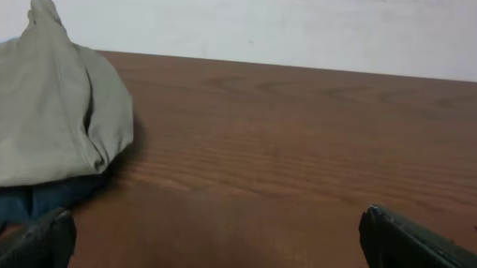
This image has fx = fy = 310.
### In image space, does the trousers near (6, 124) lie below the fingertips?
no

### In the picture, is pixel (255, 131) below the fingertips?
no

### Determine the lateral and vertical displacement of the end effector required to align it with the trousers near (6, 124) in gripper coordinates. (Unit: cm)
18.9 cm left, 5.4 cm down

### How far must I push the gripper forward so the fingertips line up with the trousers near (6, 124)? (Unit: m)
0.167 m

